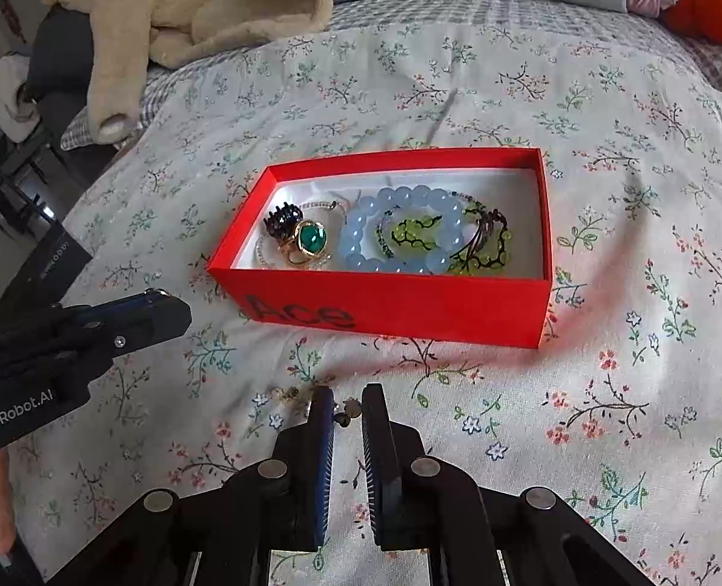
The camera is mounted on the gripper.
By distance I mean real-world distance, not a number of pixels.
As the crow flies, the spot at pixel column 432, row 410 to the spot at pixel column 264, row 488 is five inches.
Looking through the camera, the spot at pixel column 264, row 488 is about three inches away.
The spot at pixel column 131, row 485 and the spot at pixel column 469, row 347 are nine inches apart.
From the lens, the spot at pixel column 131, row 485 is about seven inches away.
